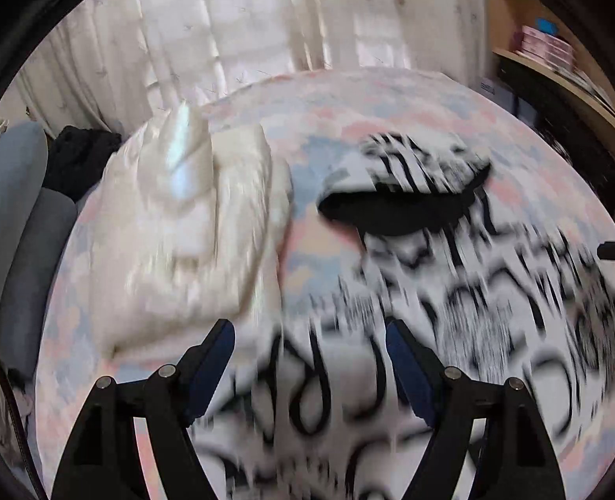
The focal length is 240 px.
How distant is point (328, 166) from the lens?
37.1 centimetres

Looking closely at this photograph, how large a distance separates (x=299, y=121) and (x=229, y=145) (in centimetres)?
28.8

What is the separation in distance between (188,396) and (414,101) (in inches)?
28.57

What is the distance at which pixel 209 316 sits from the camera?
16.7 centimetres

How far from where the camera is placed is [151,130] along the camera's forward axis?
0.194 m

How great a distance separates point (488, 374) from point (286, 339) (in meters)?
0.207

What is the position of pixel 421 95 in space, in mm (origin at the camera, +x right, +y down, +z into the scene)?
(335, -461, 553)

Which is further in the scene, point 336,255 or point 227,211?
point 336,255

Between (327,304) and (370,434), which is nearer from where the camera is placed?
(370,434)

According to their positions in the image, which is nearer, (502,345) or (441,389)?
(441,389)

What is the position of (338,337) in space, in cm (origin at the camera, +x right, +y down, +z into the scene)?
(2.9, 8.1, 21.5)

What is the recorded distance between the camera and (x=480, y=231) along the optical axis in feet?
0.856

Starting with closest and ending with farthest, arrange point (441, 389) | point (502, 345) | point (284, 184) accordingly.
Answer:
point (441, 389) < point (502, 345) < point (284, 184)

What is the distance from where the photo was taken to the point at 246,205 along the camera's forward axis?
213 mm

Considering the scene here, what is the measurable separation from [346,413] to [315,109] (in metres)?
0.602

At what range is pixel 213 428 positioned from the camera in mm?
167

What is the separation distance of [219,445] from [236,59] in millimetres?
1210

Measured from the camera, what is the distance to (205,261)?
177 millimetres

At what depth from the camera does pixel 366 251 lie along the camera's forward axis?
0.269 metres

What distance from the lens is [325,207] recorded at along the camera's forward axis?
11.84 inches

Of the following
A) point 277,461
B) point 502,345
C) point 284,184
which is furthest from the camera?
point 284,184

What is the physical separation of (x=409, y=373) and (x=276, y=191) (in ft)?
0.757

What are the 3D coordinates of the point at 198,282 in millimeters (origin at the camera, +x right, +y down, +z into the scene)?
(-81, 24, 166)
